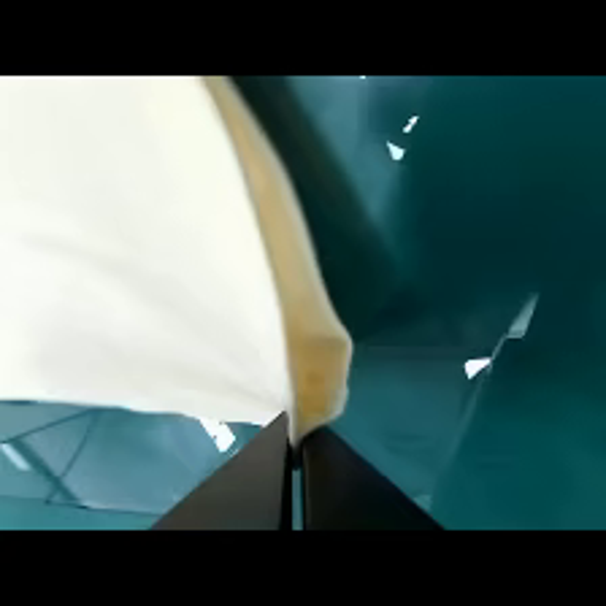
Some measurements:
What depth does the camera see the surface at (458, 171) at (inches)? The depth is 5 inches.
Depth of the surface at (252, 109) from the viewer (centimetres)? It's roughly 13 centimetres from the lens.
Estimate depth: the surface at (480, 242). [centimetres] Depth: 13 centimetres.
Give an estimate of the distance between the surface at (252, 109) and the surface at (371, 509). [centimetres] Just about 8 centimetres.
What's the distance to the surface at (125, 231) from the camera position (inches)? Approximately 6 inches.
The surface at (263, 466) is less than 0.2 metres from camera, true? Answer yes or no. Yes
